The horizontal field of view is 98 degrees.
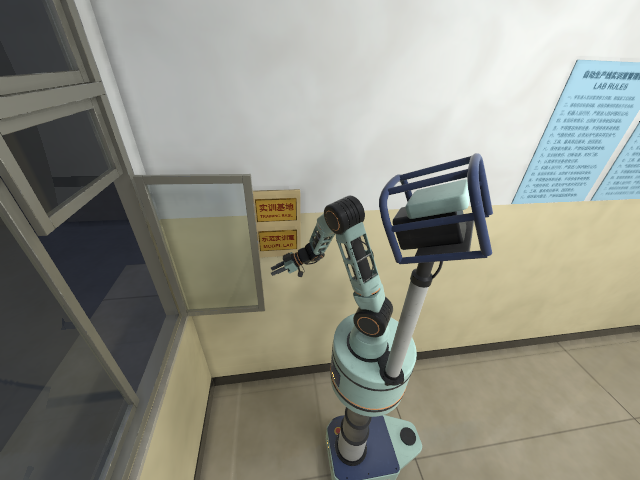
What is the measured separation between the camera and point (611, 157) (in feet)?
5.290

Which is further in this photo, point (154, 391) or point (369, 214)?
point (369, 214)

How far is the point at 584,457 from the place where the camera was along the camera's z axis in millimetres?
1910

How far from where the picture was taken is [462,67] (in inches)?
48.20

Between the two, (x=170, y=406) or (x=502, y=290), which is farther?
(x=502, y=290)

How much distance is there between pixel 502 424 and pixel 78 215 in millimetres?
5737

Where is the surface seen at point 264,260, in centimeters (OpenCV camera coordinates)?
(-32.7, 12.1, 163.4)

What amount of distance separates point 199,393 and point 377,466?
1.208m

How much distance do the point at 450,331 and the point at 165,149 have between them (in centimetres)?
240.5

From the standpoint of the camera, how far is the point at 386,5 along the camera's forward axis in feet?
3.486

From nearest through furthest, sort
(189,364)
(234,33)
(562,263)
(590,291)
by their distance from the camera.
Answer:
(234,33) < (189,364) < (562,263) < (590,291)

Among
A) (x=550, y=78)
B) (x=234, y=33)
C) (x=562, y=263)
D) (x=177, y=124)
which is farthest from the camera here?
(x=562, y=263)

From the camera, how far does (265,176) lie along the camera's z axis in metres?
1.357

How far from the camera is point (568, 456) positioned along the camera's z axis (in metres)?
1.912

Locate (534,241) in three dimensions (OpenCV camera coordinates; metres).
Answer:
(1.468, 0.010, 1.897)

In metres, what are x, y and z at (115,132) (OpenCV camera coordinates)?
(-0.770, -0.405, 1.043)

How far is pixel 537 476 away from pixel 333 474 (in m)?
1.370

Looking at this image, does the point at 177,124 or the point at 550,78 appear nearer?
the point at 177,124

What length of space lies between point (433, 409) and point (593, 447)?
1.087 meters

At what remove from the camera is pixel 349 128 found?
1293mm

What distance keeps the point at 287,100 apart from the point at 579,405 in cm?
308.9

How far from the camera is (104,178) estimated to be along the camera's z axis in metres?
0.990

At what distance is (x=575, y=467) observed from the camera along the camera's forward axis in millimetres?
1861
